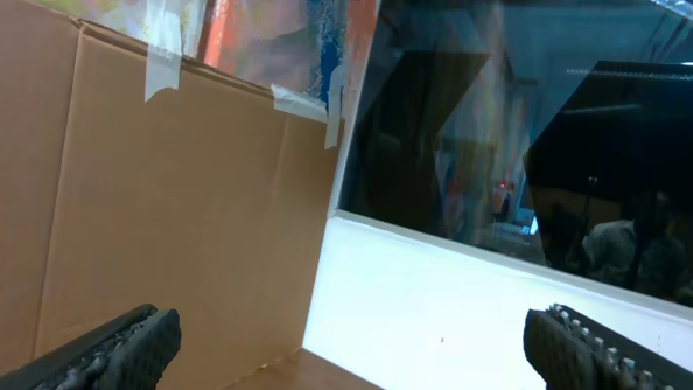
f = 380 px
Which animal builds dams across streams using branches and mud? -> The beaver
depth from camera for the spot seen at [447, 310] -> 82.3 cm
Depth estimate for the cardboard wall seen at [154, 216], please. -> 55.4 cm
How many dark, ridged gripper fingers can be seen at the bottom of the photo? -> Two
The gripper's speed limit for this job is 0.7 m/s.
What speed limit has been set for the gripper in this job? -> 0.7 m/s
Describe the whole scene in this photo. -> A large brown cardboard panel stands on the left, with pale tape along its top edge and a colourful painted-looking surface above it. On the right, a dark, reflective glass pane sits above a white panel. Two dark, ridged gripper fingers reach in from the bottom corners, and a bit of brown surface shows between them.
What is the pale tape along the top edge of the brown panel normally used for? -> Sticking or holding things together
